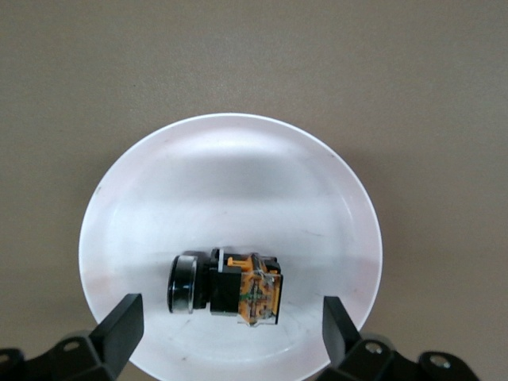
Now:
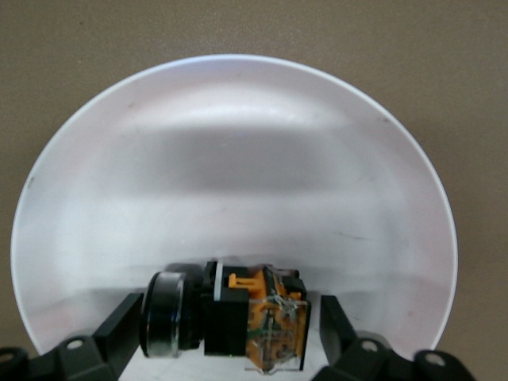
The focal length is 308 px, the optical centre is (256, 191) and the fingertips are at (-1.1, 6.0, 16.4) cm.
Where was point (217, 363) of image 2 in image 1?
[219, 318]
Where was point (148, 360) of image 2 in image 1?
[172, 315]
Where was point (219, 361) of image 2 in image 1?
[220, 317]
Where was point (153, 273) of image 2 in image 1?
[174, 256]
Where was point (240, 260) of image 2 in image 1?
[236, 249]
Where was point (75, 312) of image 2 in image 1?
[113, 284]
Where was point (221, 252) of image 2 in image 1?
[222, 243]
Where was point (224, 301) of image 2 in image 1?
[225, 272]
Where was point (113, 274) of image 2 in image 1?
[143, 258]
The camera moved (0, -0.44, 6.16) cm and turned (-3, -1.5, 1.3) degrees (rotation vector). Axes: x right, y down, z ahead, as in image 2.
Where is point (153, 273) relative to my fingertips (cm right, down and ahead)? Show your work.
Same point in image 1: (174, 256)
Lens distortion: small
Corrected for the turn = (174, 256) rotated by (3, 1.5, -1.3) degrees = (185, 241)
Disparity in x = 185 - 153 = 32 px
Pixels from centre = 185 - 256 = -71 px
Depth = (focal length * move right - pixels from centre * move ahead) / disparity = (308 * 0 - (-71) * 6.16) / 32 = (0 - (-437.36)) / 32 = 437.36 / 32 = 13.7 cm
Right of the camera = (x - centre x) * depth / focal length = (153 - 256) * 13.7 / 308 = -4.6 cm
Down from the camera = (y - centre y) * depth / focal length = (273 - 191) * 13.7 / 308 = 3.6 cm
Offset = (right, down, depth) - fingertips = (-4.6, 3.6, 13.7) - (-1.1, 6.0, 16.4) = (-3.5, -2.4, -2.7) cm
Between the fingers? no
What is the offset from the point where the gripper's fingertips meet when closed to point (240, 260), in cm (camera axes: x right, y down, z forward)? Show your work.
Same point in image 1: (236, 249)
Lens distortion: small
Corrected for the turn = (236, 249) rotated by (3, 1.5, -1.3) degrees = (245, 233)
Disparity in y = 233 - 260 = -27 px
Pixels from centre = 233 - 191 = 42 px
Depth = (focal length * move down - pixels from centre * move ahead) / disparity = (308 * (-0.44) - 42 * 6.16) / (-27) = (-135.52 - 258.72) / (-27) = -394.24 / (-27) = 14.6 cm
Right of the camera = (x - centre x) * depth / focal length = (240 - 256) * 14.6 / 308 = -0.8 cm
Down from the camera = (y - centre y) * depth / focal length = (260 - 191) * 14.6 / 308 = 3.3 cm
Offset = (right, down, depth) - fingertips = (-0.8, 3.3, 14.6) - (-1.1, 6.0, 16.4) = (0.3, -2.7, -1.8) cm
Between the fingers? no
